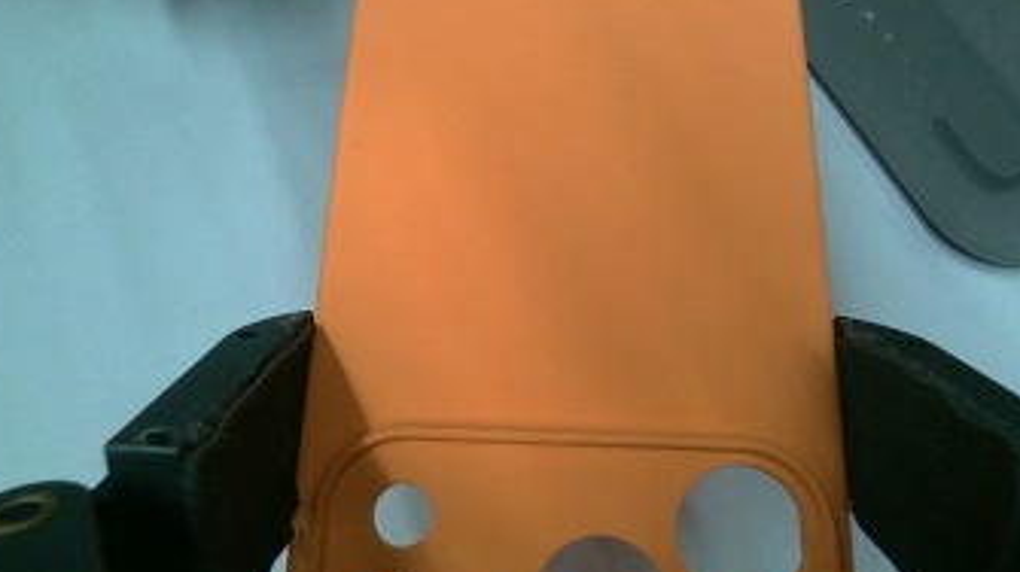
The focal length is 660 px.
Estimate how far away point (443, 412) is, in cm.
8.1
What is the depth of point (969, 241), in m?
0.15
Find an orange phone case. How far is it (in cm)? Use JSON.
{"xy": [576, 342], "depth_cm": 8.2}
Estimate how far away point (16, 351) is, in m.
0.15
